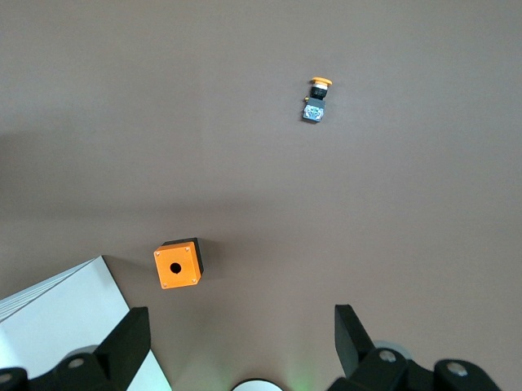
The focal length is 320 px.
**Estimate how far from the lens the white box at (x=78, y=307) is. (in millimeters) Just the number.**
536

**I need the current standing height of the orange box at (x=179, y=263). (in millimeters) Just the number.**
62

